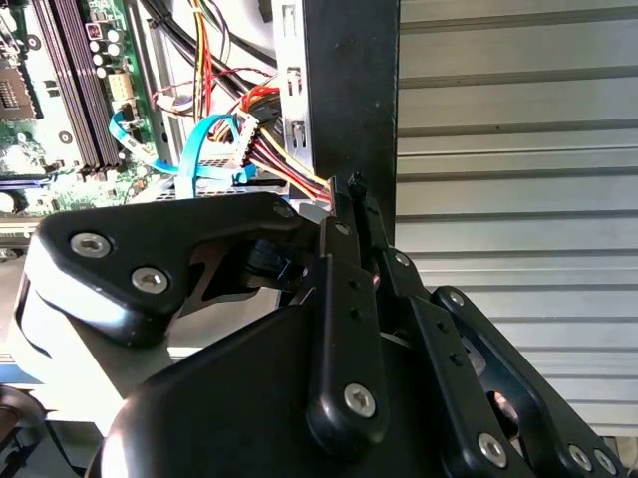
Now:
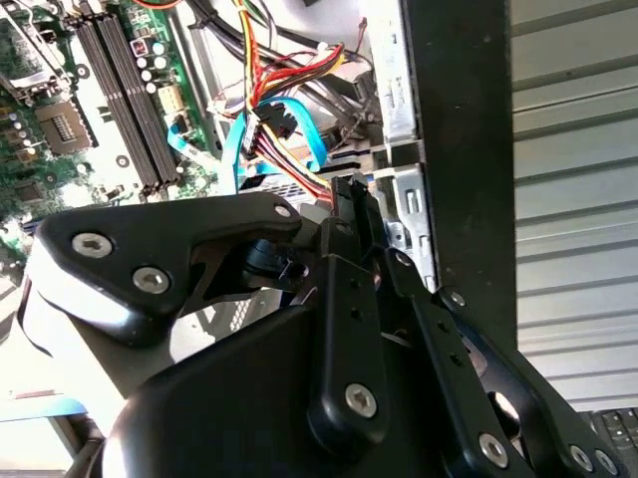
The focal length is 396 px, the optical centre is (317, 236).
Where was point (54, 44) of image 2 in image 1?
[6, 10]
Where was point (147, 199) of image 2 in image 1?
[85, 179]
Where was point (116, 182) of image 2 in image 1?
[56, 157]
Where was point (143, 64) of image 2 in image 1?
[95, 48]
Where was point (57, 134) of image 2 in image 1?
[0, 100]
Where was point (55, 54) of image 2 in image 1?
[5, 20]
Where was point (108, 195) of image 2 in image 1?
[46, 168]
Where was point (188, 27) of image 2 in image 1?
[146, 20]
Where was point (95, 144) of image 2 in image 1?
[38, 116]
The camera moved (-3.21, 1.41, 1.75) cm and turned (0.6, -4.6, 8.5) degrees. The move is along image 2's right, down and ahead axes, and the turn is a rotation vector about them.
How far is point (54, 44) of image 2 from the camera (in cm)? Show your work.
Match in image 1: (6, 10)
Lens distortion: small
Corrected for the turn = (6, 10) rotated by (-0.6, 4.6, -8.5) degrees = (29, 72)
Parallax in y = 72 − 44 = 28 px
Pixels from centre = 72 − 236 = -164 px
Depth = (focal length × move down − pixels from centre × move ahead) / parallax = (396 × 1.41 − (-164) × 1.75) / 28 = (558.36 − (-287)) / 28 = 845.36 / 28 = 30.2 cm
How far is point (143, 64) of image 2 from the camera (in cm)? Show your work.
Match in image 1: (95, 48)
Lens distortion: small
Corrected for the turn = (95, 48) rotated by (-0.6, 4.6, -8.5) degrees = (112, 92)
Parallax in x = 112 − 143 = -31 px
Pixels from centre = 112 − 317 = -205 px
Depth = (focal length × move right − pixels from centre × move ahead) / parallax = (396 × (-3.21) − (-205) × 1.75) / (-31) = (-1271.16 − (-358.75)) / (-31) = -912.41 / (-31) = 29.4 cm
